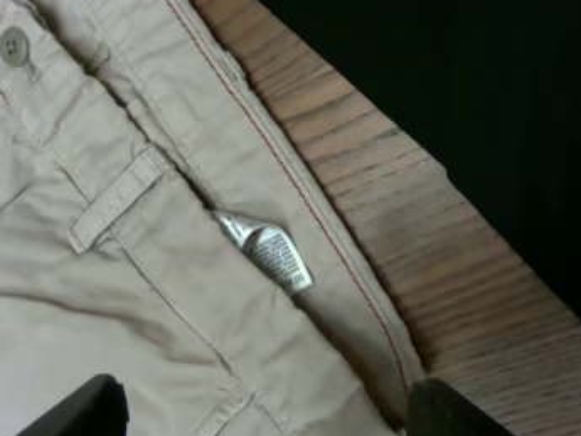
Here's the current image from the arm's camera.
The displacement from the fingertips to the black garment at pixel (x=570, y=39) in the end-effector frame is 87 mm right, 50 mm up and 90 mm forward.
